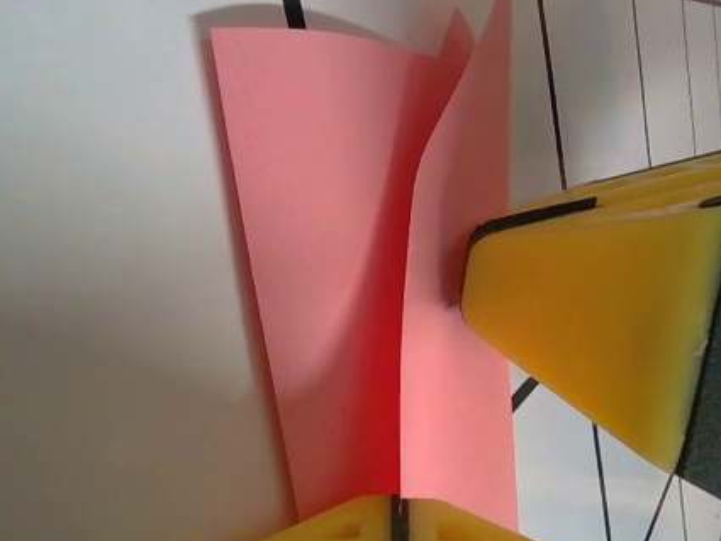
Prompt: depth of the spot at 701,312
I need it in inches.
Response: 3

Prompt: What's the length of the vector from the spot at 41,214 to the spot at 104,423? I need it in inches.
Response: 1

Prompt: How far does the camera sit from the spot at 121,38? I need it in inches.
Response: 3

